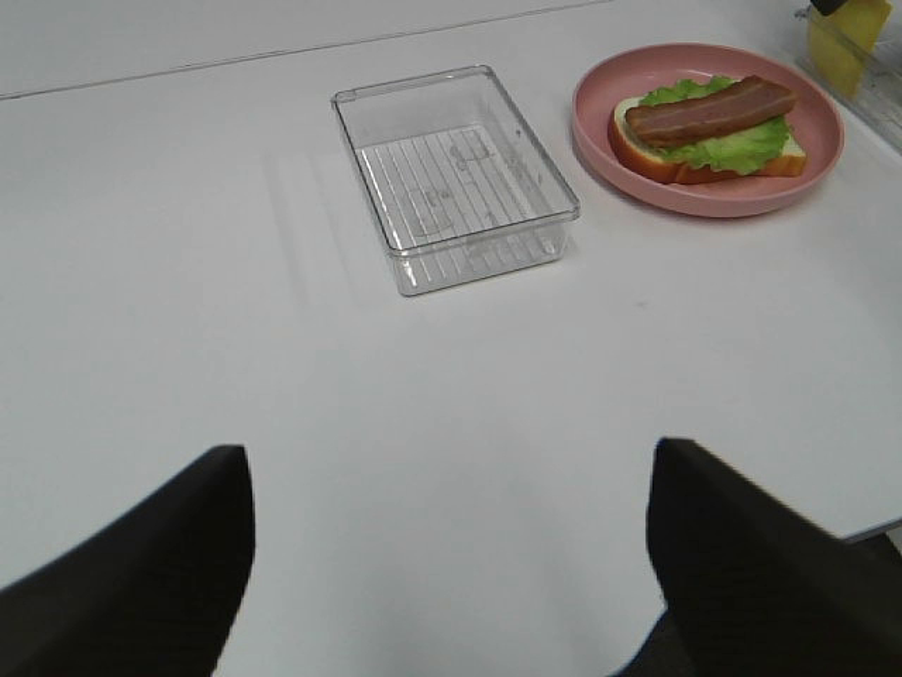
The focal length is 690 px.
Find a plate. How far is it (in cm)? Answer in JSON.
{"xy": [630, 74], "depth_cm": 62.4}
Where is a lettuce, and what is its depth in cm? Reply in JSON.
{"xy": [743, 151], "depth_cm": 53.0}
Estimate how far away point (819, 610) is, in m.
0.07
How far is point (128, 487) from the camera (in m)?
0.38
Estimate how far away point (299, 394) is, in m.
0.42
